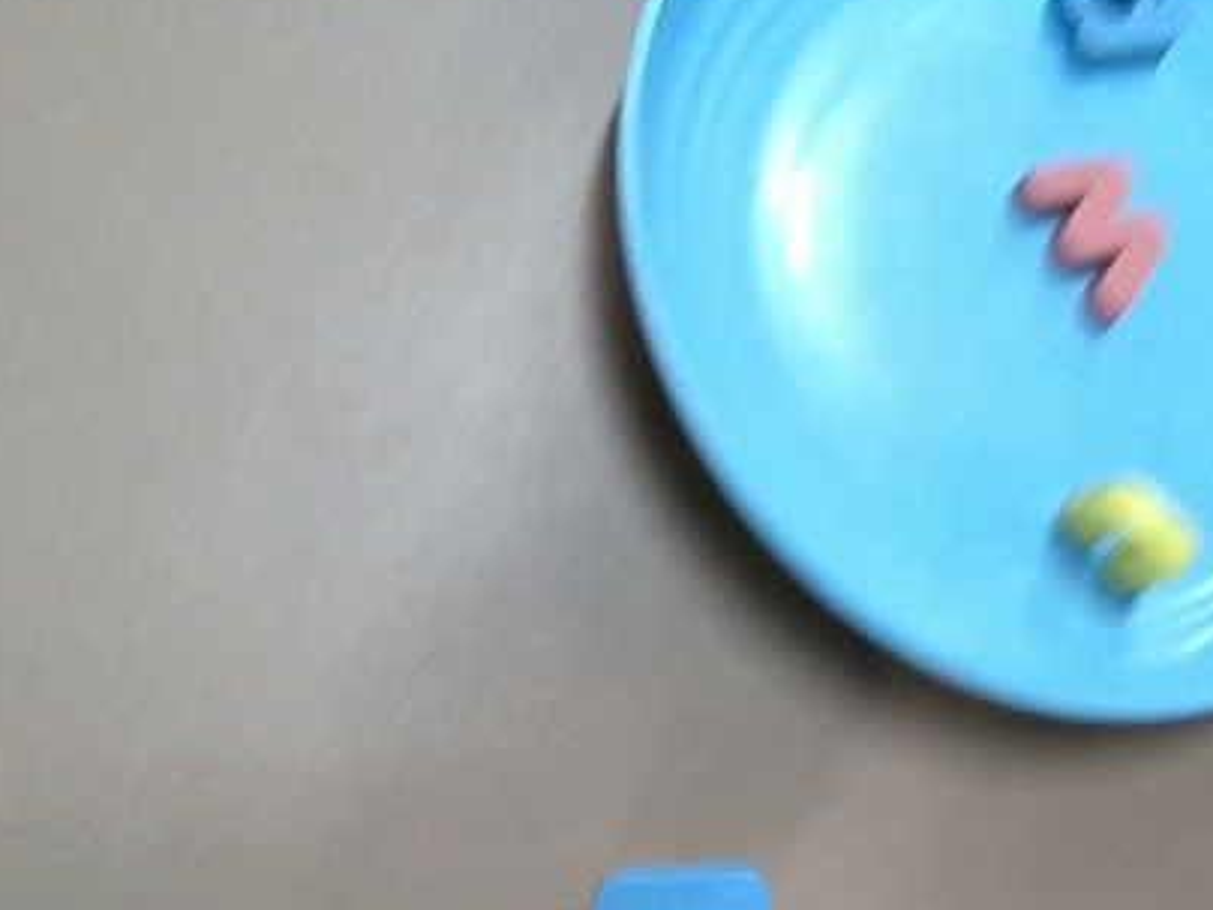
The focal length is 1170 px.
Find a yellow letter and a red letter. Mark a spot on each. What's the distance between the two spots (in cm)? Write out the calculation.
Yellow letter: pixel (1130, 527), depth ≈ 22.6 cm
Red letter: pixel (1100, 232), depth ≈ 24.8 cm
Difference in the image plane ≈ 6.4 cm
Depth difference = 24.8 - 22.6 = 2.2 cm
Distance = √(difference in the image plane² + depth difference²) = √(6.4² + 2.2²) = 6.8 cm
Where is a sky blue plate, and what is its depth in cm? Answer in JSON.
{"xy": [839, 220], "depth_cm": 23.9}
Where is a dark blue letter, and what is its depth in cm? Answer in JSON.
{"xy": [1112, 1], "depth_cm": 26.0}
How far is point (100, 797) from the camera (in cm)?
19.1
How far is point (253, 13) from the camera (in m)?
0.213
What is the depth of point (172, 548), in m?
0.199
